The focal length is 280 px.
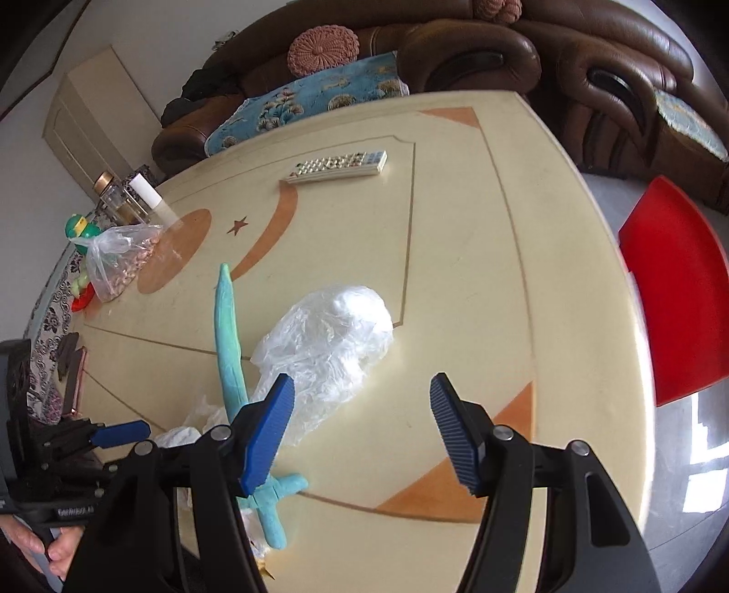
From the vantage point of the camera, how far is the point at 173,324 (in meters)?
0.31

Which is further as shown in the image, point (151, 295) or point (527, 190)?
point (151, 295)

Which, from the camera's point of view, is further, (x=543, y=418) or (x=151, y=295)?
(x=151, y=295)

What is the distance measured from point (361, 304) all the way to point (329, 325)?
0.02m

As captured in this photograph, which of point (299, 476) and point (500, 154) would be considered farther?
point (500, 154)

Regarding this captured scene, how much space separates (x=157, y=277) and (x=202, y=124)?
3.880 feet

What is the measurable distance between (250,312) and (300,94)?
1049mm

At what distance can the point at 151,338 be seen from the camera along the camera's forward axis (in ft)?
1.03

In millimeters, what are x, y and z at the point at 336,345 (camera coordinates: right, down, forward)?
(-15, 23, 167)

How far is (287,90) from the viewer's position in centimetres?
90.1

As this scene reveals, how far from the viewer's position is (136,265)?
16.90 inches

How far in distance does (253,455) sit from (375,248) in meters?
0.23

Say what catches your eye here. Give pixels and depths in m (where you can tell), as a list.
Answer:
- red stool (674, 291)
- remote (337, 166): 0.331 m

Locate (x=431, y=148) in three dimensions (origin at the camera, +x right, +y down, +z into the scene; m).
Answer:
(0.096, -0.216, 0.329)

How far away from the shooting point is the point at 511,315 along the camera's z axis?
0.628 ft

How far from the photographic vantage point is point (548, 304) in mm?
185

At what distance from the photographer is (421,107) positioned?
0.41 meters

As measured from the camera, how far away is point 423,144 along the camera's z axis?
1.116 feet
